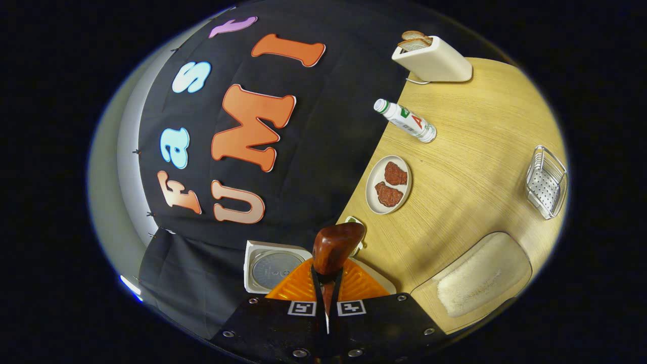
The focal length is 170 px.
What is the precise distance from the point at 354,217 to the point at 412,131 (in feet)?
1.558

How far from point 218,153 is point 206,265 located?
0.779 m

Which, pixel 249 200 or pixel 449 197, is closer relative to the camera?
pixel 449 197

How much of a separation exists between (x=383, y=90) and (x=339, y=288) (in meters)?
0.782

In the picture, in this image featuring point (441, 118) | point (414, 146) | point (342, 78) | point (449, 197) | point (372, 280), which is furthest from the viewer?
point (342, 78)

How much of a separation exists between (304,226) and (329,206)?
22.4 centimetres

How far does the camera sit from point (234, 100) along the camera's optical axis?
48.9 centimetres

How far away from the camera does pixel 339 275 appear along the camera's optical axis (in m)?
0.102

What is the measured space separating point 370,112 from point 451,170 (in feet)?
1.546

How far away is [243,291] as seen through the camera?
25.19 inches

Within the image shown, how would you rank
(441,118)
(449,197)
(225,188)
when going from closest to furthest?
(449,197) < (441,118) < (225,188)

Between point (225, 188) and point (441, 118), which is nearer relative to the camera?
point (441, 118)

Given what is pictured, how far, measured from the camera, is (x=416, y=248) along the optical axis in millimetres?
334

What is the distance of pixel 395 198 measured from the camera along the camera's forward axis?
459 millimetres

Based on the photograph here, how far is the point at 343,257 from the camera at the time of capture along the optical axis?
101 mm

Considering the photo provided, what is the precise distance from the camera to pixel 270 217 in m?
0.842

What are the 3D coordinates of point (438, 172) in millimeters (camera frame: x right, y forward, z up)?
(286, 332, 36)

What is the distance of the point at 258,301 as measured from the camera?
0.060 m

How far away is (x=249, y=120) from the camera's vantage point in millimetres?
554

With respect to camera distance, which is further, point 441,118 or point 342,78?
point 342,78

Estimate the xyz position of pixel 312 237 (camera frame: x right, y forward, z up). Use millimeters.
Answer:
(-81, 1008, -390)

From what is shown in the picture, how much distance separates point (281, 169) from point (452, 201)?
659 millimetres

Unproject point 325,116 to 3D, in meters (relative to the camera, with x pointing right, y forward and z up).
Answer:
(0.003, 0.610, 0.319)
